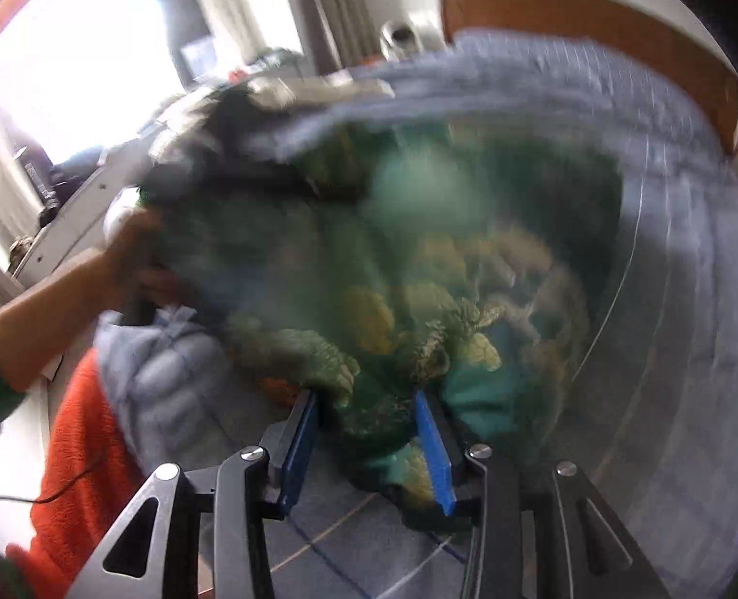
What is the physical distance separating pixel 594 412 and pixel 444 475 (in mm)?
109

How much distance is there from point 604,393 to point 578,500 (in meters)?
0.109

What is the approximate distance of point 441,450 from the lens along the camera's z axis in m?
0.079

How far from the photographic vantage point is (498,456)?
71mm

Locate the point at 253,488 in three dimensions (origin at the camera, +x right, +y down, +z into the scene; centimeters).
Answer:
(-3.0, 4.8, 6.1)

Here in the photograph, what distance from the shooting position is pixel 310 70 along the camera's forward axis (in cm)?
167.6

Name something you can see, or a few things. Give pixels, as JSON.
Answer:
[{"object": "orange cloth", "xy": [78, 443]}, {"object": "pale blue padded garment", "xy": [150, 370]}]

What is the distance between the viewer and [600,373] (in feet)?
0.422

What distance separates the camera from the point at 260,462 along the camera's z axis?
0.070m

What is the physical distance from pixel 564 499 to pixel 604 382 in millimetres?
115

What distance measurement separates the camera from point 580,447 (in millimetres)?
108

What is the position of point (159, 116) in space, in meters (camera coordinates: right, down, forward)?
(-1.390, -1.260, 1.337)

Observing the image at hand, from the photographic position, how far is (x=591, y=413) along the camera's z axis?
11.7 centimetres

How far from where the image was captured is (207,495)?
5.7 cm
